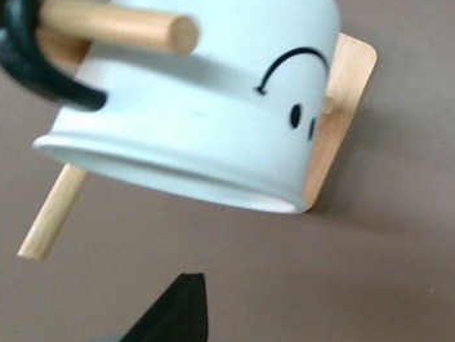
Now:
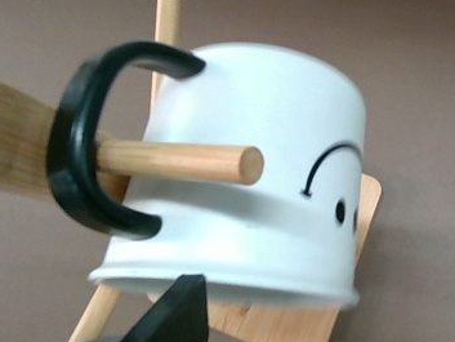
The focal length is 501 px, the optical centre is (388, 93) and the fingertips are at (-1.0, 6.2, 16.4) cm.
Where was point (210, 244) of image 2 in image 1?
[156, 126]
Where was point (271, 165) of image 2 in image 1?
[226, 55]
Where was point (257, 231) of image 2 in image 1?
[205, 118]
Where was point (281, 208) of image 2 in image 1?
[233, 99]
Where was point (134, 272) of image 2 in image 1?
[79, 143]
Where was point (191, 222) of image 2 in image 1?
[137, 100]
